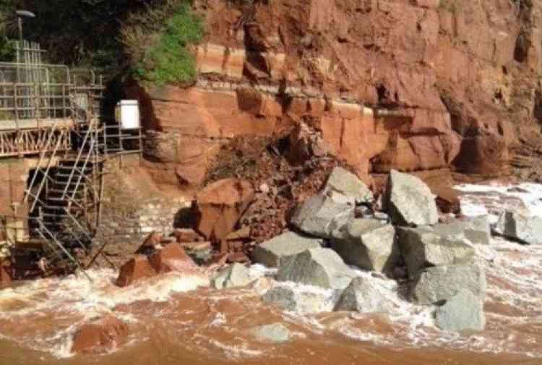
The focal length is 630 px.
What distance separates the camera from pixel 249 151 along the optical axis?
16.4 m

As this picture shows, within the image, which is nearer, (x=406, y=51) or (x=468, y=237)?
(x=468, y=237)

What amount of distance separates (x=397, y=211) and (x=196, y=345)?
641 centimetres

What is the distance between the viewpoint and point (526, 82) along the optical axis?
2733 centimetres

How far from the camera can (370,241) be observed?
13.0 m

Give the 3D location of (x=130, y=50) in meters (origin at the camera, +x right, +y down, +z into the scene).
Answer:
(-3.49, -3.30, 15.76)

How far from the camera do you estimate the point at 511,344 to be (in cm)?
998

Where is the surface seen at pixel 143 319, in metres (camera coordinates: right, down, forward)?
(-2.19, 2.34, 10.83)

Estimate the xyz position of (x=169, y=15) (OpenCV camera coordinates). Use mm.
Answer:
(-2653, -4368, 16594)

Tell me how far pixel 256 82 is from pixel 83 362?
32.1ft

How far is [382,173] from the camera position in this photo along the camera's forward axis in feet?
66.1

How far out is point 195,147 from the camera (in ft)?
51.8

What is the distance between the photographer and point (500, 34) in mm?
26906

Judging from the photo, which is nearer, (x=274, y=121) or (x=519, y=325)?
(x=519, y=325)

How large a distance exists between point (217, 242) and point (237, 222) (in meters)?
0.70

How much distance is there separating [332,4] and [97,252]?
1020 centimetres

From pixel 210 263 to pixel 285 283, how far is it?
2013 mm

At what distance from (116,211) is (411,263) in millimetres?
6605

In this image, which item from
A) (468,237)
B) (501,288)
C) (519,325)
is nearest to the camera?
(519,325)

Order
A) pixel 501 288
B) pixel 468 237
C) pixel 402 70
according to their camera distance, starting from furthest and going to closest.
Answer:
1. pixel 402 70
2. pixel 468 237
3. pixel 501 288

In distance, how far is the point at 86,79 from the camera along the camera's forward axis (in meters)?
16.8

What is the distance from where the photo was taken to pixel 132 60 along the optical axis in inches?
616

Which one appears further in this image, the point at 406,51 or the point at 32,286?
the point at 406,51
